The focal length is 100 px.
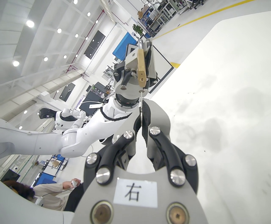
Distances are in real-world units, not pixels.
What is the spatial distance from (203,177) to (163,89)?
0.398 metres

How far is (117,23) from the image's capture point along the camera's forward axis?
5.645 meters

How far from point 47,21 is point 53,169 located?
5.775 m

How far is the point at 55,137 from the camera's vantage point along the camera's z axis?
0.367 m

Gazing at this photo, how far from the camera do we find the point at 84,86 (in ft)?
19.009

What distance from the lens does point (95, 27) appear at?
5541 millimetres

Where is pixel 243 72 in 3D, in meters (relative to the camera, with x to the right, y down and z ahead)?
(0.262, -0.087, 0.239)

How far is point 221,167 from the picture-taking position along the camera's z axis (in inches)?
7.17

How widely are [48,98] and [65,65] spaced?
7.438ft

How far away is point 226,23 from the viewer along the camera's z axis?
0.381m

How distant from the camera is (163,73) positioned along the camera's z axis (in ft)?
7.157

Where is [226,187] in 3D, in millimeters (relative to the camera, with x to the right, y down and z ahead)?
(150, 138, 160)

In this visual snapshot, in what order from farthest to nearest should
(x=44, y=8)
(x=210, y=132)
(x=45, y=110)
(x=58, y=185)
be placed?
(x=44, y=8), (x=45, y=110), (x=58, y=185), (x=210, y=132)

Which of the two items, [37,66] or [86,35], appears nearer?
[37,66]

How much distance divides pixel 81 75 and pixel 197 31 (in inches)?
233.00

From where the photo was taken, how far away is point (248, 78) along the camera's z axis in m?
0.223

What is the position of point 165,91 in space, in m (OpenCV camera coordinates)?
(0.136, -0.077, 0.495)

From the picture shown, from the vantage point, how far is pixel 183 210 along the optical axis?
44 mm

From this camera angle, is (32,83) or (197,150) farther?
(32,83)

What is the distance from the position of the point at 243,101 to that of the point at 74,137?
0.527 m

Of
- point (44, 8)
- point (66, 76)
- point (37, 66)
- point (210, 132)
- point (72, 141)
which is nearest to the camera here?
point (210, 132)

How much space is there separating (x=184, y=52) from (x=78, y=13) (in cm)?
497.6
